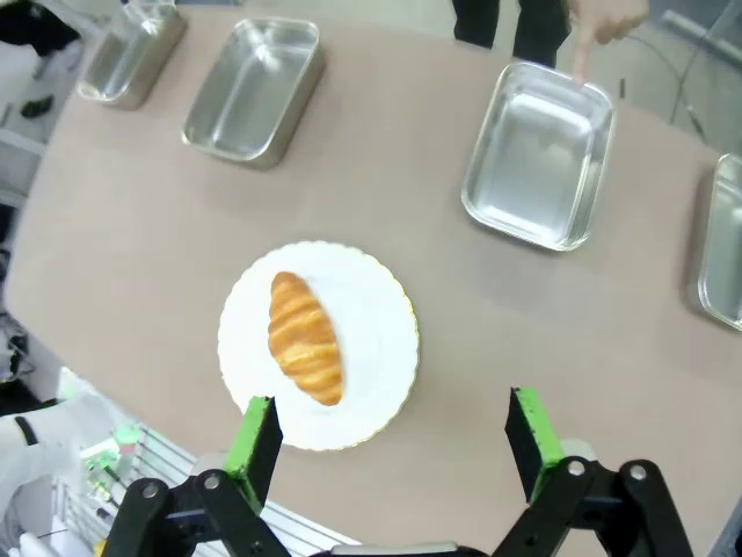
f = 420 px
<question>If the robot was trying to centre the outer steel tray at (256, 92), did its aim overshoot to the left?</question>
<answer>no</answer>
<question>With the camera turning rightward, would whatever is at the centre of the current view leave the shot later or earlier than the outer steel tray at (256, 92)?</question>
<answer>later</answer>
